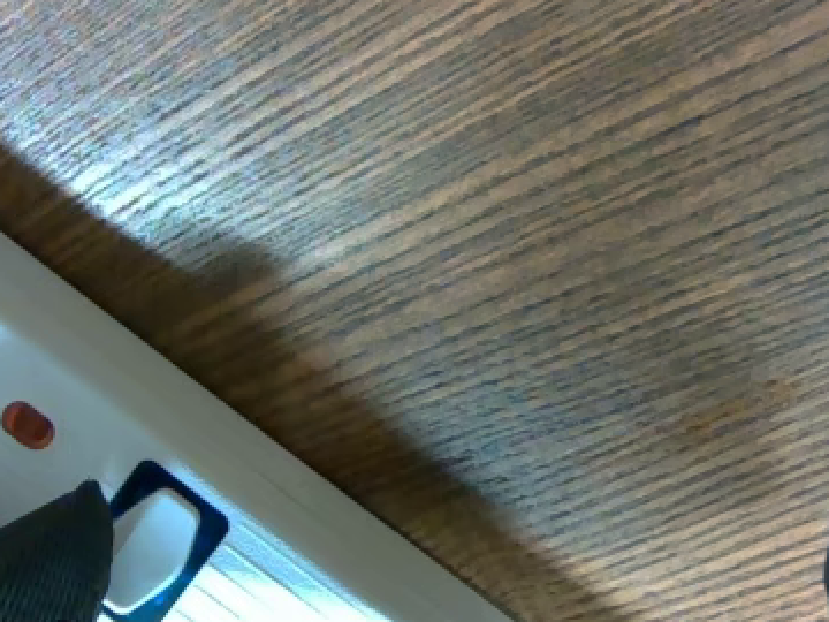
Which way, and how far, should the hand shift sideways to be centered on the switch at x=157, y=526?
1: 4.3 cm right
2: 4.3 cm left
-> 2
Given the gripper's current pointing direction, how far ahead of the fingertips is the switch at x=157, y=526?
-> 0.6 cm
